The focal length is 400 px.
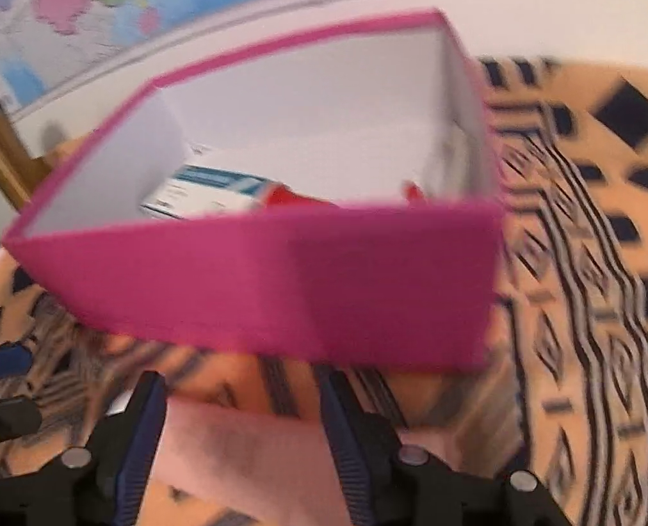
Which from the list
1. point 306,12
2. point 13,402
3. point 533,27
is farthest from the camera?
point 306,12

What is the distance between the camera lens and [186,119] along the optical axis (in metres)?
0.382

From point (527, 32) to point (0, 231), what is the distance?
132.1 cm

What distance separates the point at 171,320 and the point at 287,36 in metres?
0.252

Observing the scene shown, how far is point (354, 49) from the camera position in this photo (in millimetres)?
296

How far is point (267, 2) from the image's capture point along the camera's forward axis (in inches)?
12.58

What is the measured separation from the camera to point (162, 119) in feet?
1.197

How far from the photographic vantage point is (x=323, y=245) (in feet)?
0.448

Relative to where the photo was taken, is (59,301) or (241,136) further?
(241,136)

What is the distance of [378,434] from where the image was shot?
0.090 metres

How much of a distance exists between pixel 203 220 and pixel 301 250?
1.49 inches

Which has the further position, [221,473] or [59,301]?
[59,301]

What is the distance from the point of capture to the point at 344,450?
91 millimetres

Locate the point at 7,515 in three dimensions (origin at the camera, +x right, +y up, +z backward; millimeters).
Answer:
(-60, -51, -47)

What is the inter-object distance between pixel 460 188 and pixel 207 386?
18.4cm

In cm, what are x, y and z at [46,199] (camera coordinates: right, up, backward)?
(-20.5, 5.1, -24.0)

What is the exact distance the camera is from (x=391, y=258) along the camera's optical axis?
0.134m

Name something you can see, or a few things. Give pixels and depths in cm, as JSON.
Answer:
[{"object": "gold tumbler", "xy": [0, 155], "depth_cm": 37.9}, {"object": "tube", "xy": [257, 469], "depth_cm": 14.7}]
